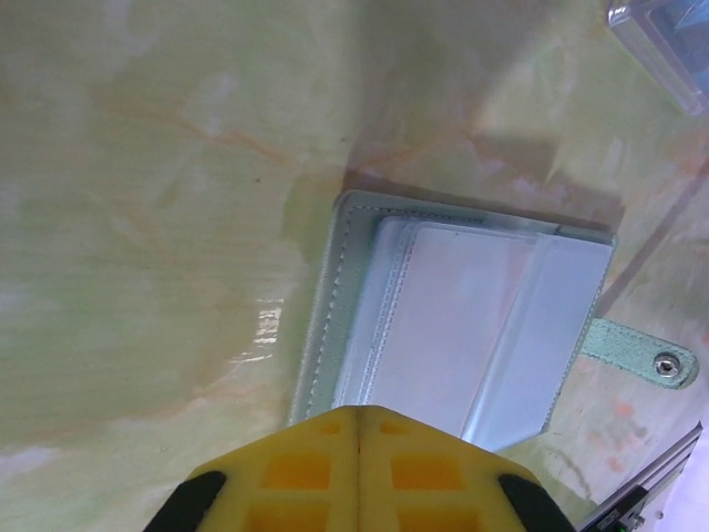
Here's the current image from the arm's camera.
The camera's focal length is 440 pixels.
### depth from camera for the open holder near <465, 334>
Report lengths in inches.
5.5 in

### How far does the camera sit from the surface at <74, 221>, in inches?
2.8 in

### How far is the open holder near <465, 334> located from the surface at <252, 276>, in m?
0.075 m

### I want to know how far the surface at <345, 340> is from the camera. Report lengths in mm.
114 mm

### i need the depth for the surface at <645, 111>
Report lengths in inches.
7.1 in

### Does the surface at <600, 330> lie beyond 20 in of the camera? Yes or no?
no

